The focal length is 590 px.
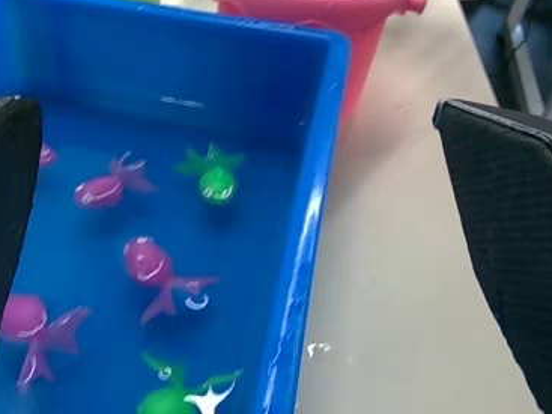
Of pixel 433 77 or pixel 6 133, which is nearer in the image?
pixel 6 133

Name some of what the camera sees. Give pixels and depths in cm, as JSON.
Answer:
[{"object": "fish", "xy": [158, 273], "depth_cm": 23.7}]

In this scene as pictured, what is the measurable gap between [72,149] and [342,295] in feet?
0.509

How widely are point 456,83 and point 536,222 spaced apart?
0.342m

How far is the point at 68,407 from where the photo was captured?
7.83 inches

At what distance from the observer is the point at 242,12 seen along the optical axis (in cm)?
29.3

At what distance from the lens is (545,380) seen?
0.078 metres

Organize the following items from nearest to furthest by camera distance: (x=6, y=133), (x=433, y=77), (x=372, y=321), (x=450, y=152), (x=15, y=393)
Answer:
(x=6, y=133) → (x=450, y=152) → (x=15, y=393) → (x=372, y=321) → (x=433, y=77)

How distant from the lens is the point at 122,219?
0.863ft

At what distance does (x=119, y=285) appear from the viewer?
9.25 inches

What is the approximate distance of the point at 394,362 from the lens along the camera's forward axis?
0.787 feet

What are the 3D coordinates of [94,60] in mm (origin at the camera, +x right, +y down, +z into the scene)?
(-99, -79, 304)

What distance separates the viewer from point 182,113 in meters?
0.310

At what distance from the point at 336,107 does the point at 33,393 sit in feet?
0.505

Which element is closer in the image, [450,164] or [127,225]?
[450,164]

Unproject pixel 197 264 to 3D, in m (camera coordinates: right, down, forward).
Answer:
(-0.033, 0.023, 0.249)

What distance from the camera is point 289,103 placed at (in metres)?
0.295

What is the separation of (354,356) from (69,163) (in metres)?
0.165
